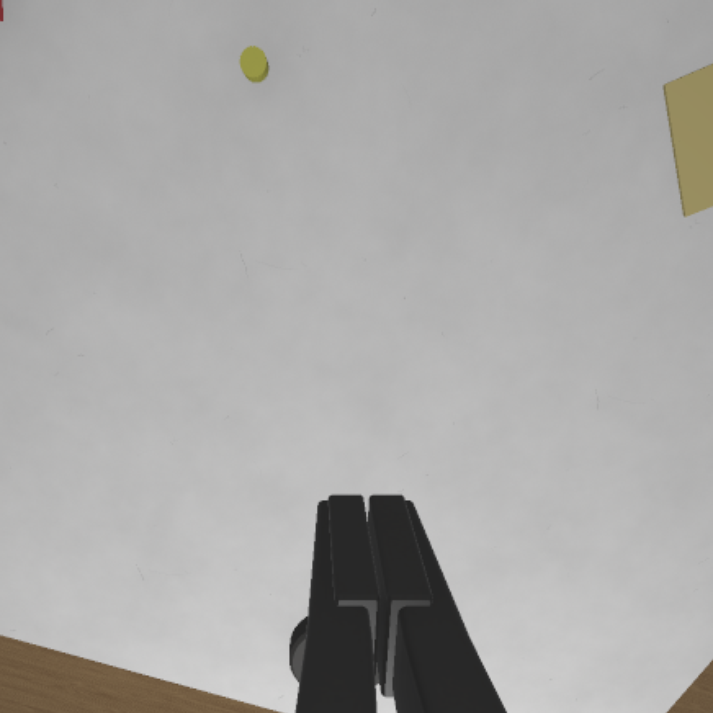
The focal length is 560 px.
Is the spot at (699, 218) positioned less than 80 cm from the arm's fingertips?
Yes.
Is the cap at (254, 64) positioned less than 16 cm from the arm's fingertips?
No.
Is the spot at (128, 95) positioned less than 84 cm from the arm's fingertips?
Yes.
